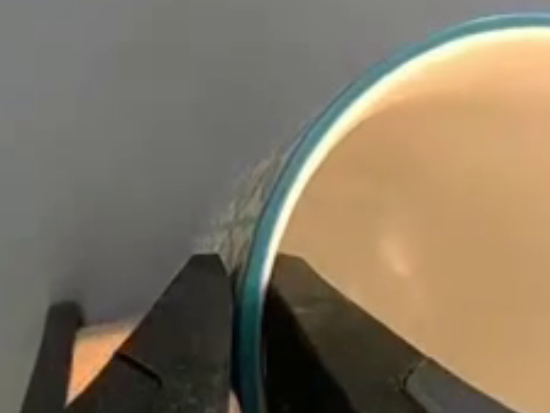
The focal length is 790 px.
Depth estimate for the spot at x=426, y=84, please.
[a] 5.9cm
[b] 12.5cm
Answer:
[b] 12.5cm
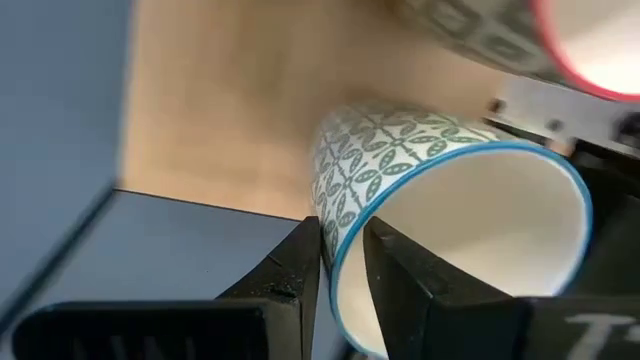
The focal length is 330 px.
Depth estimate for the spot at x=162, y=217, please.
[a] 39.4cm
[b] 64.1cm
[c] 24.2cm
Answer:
[c] 24.2cm
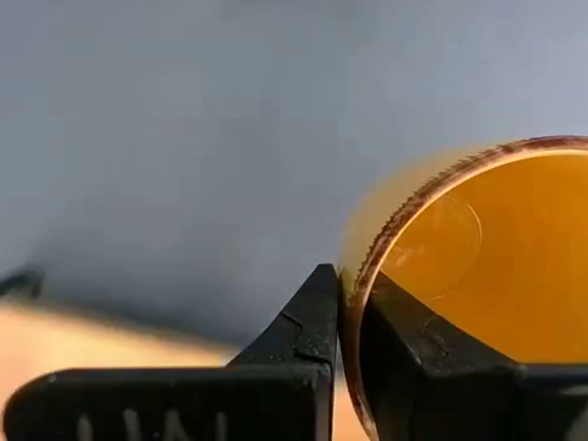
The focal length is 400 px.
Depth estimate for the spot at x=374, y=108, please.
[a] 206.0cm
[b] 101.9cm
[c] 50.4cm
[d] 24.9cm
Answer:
[d] 24.9cm
